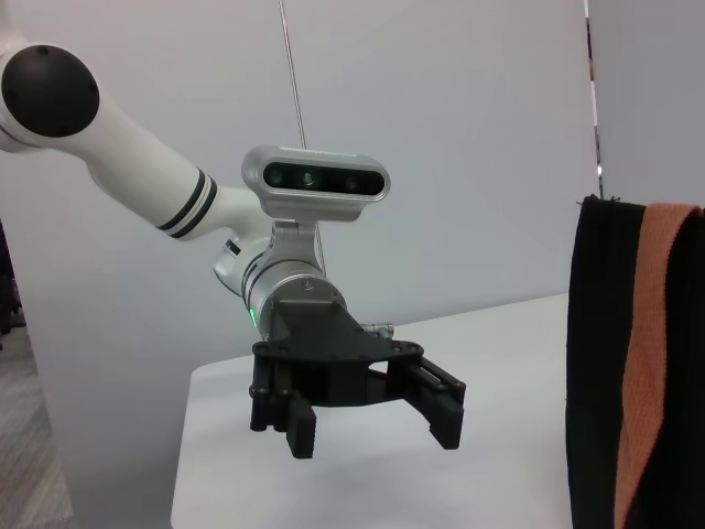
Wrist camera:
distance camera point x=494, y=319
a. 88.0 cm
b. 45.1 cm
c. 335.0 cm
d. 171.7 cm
a

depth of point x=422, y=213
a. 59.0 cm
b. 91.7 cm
b

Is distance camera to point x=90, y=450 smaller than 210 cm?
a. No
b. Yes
b

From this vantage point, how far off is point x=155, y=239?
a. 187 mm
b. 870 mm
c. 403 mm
b

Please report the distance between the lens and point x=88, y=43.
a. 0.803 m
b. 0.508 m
a

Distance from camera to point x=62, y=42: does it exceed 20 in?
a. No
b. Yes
b

